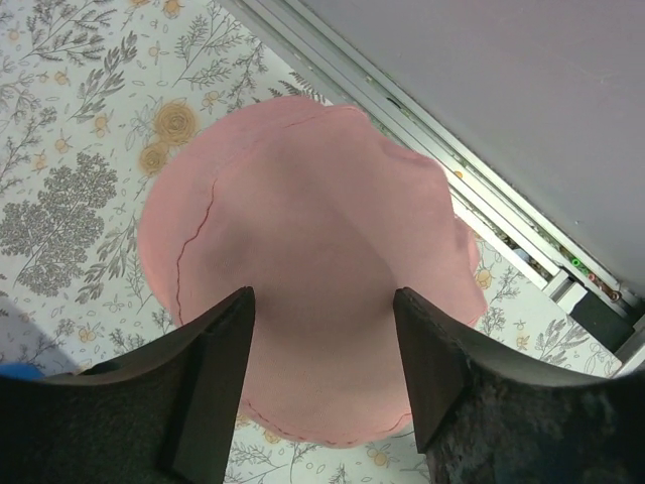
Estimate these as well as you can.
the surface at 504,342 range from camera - 37.5 cm
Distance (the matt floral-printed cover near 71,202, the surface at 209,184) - 31.8 cm
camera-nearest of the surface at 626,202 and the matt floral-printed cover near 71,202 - the surface at 626,202
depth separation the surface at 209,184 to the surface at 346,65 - 25.6 cm
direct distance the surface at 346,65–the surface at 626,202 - 28.8 cm
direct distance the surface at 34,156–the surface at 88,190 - 6.7 cm
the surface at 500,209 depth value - 40.7 cm
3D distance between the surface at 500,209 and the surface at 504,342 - 13.5 cm
